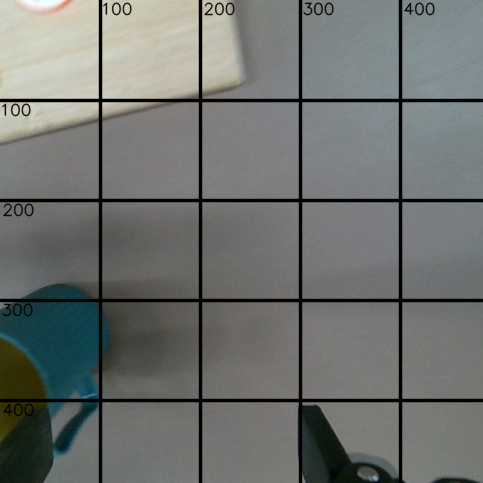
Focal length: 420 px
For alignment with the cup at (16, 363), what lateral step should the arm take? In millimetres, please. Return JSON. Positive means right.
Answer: {"right_mm": -129}
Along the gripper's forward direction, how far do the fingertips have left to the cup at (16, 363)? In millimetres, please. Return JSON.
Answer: {"result_mm": 150}
